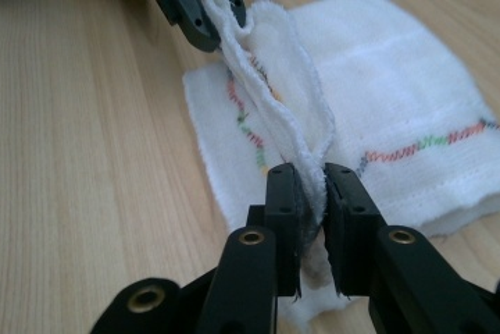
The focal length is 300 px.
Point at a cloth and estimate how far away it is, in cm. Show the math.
Location: (350, 57)
Endpoints: (192, 117), (495, 117)
Span in the image = 495 - 192 = 303 px
True span ~ 15.3 cm
Depth = focal length * true span / span in the image = 300 * 15.3 / 303 = 15.1 cm
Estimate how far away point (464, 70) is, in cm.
15.1
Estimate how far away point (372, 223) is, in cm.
7.2
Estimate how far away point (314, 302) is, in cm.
9.7
